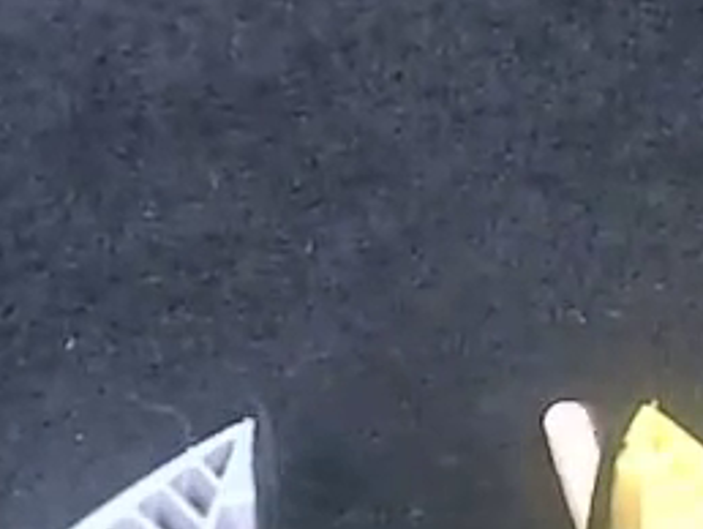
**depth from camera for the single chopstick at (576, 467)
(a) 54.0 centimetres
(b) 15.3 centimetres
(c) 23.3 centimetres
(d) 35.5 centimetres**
b

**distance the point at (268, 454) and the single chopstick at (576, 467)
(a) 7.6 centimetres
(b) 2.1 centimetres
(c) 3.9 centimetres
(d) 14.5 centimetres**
c

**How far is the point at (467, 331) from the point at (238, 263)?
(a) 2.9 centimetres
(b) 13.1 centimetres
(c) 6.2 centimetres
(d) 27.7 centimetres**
a

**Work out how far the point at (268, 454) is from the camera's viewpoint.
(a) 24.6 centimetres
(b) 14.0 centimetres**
b

